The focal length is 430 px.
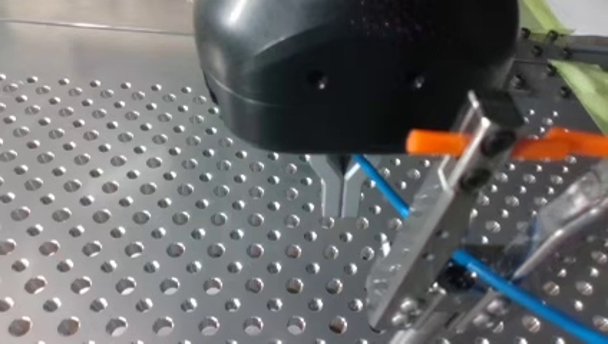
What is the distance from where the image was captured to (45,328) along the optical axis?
0.624ft

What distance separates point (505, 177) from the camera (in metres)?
0.288

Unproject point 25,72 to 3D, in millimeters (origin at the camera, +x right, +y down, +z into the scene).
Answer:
(-192, -77, 295)

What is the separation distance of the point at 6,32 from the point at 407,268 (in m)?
0.365

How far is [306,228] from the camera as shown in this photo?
24.1 cm

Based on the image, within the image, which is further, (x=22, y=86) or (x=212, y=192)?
(x=22, y=86)

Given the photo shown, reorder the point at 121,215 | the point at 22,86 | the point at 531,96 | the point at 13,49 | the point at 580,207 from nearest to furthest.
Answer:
the point at 580,207
the point at 121,215
the point at 22,86
the point at 13,49
the point at 531,96

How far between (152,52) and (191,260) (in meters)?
0.183

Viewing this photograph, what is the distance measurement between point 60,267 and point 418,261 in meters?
0.194

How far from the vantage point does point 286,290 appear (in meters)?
0.217

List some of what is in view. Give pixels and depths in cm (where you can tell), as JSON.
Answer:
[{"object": "blue cable", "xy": [386, 188]}, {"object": "orange-tabbed fork clip", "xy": [438, 215], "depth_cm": 6.8}]

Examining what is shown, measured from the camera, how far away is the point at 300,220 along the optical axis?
0.245 metres

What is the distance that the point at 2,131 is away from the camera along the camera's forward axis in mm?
259

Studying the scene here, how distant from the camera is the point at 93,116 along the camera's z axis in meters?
0.279

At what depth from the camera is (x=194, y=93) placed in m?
0.303

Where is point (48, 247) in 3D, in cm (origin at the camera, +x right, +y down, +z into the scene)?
(-12.9, 3.1, 21.7)

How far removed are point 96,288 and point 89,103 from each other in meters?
0.138

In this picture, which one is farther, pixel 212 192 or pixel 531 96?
pixel 531 96
